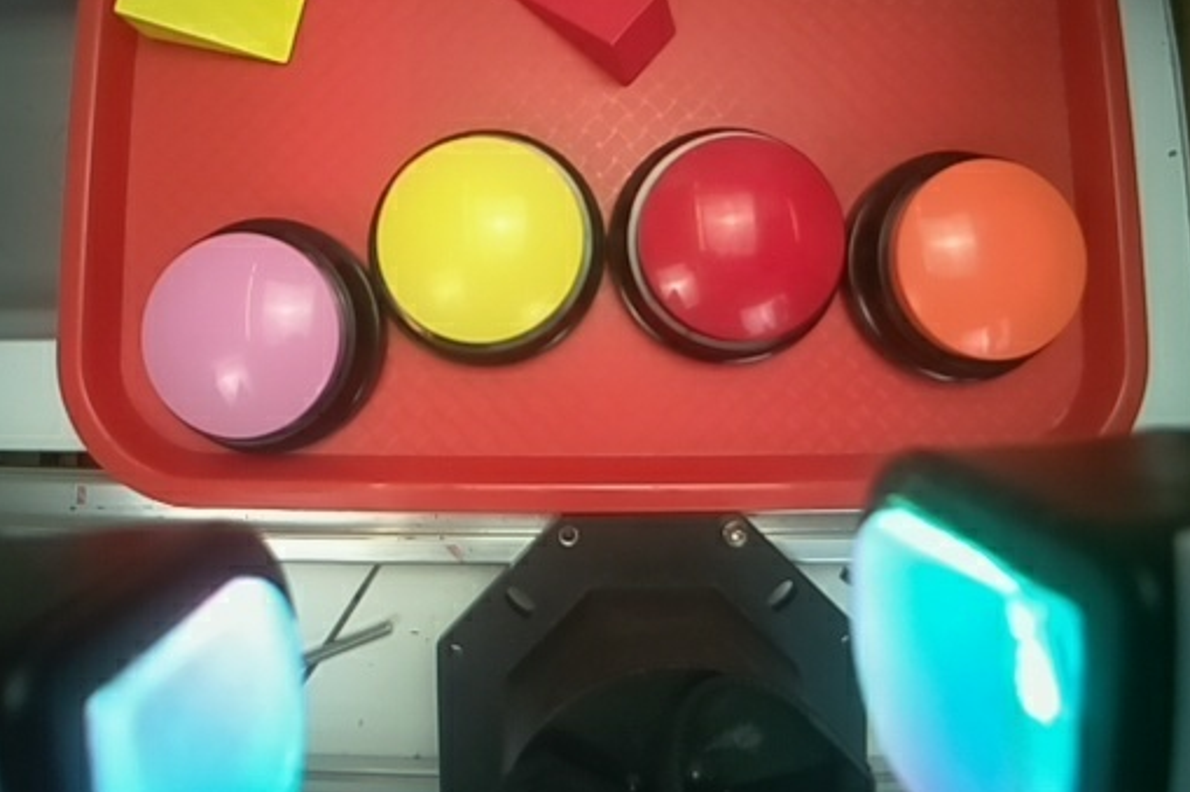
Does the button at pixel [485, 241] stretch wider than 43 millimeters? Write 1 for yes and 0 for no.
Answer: 1
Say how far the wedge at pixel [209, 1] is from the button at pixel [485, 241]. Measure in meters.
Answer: Around 0.146 meters.
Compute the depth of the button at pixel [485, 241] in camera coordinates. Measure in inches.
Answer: Its depth is about 10.1 inches.
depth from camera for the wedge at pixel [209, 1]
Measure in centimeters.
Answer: It's about 28.5 centimeters away.
